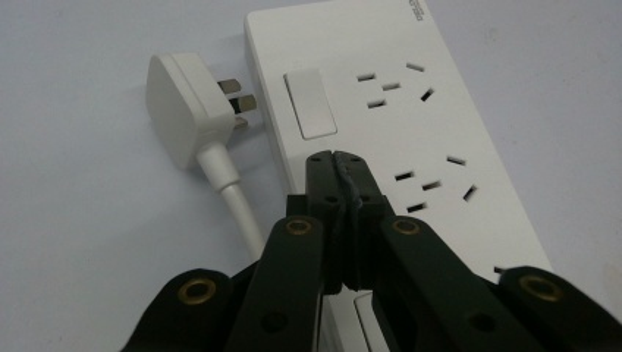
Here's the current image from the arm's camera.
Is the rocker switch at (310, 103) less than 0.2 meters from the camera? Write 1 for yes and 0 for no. 1
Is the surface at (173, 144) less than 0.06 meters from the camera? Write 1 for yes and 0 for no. 0
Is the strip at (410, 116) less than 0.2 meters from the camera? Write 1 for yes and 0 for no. 1
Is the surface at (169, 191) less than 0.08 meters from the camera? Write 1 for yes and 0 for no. 0
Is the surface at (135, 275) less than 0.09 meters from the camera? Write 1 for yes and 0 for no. 0
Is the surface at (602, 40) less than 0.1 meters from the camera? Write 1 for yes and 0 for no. 0
